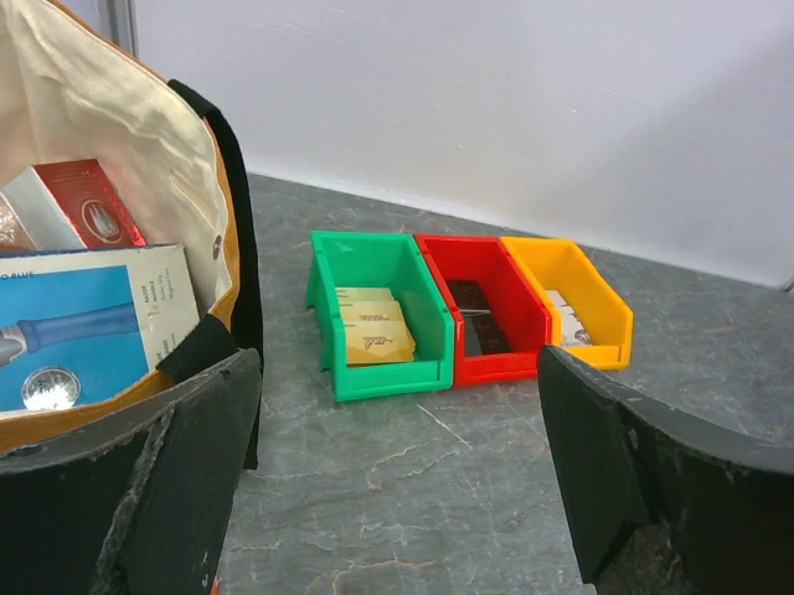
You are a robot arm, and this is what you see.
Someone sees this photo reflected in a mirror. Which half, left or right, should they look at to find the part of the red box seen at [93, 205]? right
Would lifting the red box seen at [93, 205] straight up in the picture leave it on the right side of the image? no
